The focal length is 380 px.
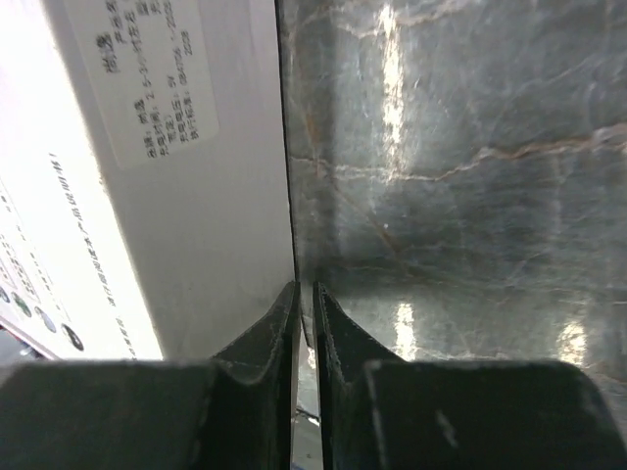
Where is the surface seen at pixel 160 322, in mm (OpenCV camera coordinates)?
(-40, 23, 101)

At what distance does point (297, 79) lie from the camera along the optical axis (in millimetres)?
113

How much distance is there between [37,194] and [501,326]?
0.138m

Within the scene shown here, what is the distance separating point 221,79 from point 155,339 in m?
0.071

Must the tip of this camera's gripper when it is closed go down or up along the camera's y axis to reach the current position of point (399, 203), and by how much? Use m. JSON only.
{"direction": "up", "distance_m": 0.031}

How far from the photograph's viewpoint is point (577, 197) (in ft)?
0.293

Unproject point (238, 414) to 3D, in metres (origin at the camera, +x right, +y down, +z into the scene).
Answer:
(-0.007, 0.018, 0.038)

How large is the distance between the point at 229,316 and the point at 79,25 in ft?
0.279

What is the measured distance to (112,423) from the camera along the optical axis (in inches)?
1.22

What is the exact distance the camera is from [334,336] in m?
0.091

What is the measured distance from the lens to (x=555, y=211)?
9.3 centimetres

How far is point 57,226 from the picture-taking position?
10.5cm

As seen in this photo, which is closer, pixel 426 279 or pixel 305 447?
pixel 426 279

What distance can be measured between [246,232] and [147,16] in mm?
63

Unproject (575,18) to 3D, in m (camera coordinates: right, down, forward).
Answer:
(0.052, -0.043, 0.075)

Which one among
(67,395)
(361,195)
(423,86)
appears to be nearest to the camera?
(67,395)

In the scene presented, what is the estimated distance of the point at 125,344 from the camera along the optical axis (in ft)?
0.383

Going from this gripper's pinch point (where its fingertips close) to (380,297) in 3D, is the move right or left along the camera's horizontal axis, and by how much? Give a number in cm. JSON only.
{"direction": "right", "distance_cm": 2.6}

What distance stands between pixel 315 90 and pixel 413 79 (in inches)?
1.16

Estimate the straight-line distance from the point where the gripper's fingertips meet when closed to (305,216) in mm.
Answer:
30

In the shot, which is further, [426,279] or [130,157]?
[426,279]

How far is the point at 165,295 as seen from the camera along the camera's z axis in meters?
0.100

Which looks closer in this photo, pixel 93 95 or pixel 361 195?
pixel 93 95

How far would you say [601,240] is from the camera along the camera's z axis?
0.298 feet

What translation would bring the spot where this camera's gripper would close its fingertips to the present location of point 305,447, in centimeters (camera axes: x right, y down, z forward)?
(-0.2, 10.0, 6.8)

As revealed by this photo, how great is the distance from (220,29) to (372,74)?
0.131 feet

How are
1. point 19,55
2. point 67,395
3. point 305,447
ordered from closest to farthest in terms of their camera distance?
point 67,395, point 19,55, point 305,447
